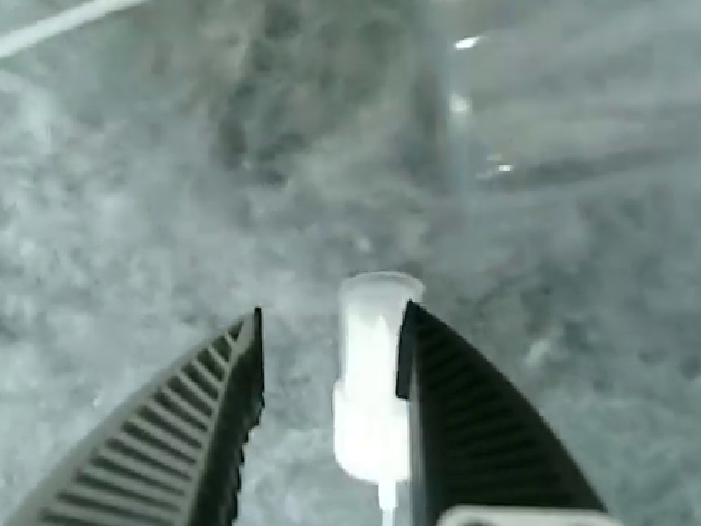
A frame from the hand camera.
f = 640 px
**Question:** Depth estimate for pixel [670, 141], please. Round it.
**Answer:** 13 centimetres

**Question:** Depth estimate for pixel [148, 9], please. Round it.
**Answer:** 12 centimetres

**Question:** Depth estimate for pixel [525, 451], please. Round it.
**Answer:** 9 centimetres

